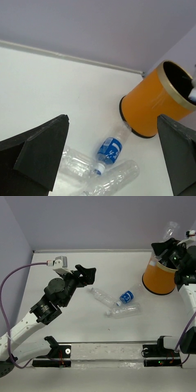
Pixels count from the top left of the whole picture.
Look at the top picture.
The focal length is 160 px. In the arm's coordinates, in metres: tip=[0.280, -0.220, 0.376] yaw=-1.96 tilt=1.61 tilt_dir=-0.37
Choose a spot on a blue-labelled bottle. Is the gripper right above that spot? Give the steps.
Blue-labelled bottle: at (109, 150)
Spot straight below the gripper: (34, 192)
Gap right in the picture ≈ 0.168 m
Gap up in the picture ≈ 0.123 m
Picture right, in the arm's axes = (cos(yaw), sin(yaw)) = (cos(-1.96), sin(-1.96)) = (-0.379, -0.925)
Picture up, in the arm's axes = (-sin(yaw), cos(yaw)) = (0.925, -0.379)
Move = gap right × picture right + gap up × picture up = 0.168 × (-0.379, -0.925) + 0.123 × (0.925, -0.379) = (0.050, -0.202) m
Goal = tip + move = (0.280, -0.220) + (0.050, -0.202) = (0.330, -0.422) m
Distance to move = √(0.050² + (-0.202)²) = 0.208 m
Lined up (within 0.02 m)? 0.208 ≥ 0.02, so no
